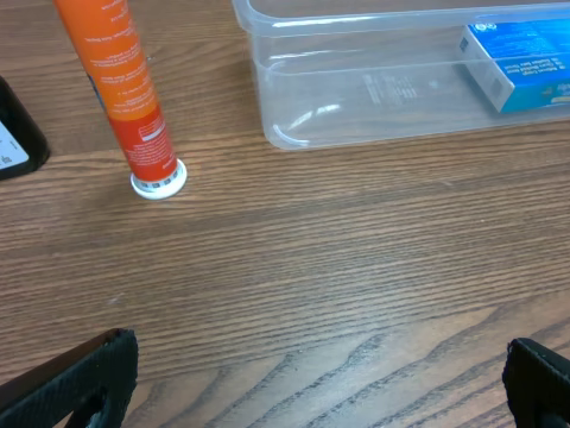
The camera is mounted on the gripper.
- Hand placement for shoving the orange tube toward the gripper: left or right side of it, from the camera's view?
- left
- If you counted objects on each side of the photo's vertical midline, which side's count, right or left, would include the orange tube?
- left
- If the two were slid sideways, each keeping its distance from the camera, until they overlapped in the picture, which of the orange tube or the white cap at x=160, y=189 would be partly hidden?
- the white cap
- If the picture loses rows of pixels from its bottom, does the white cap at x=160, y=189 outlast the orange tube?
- no
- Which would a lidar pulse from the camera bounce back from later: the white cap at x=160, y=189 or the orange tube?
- the white cap
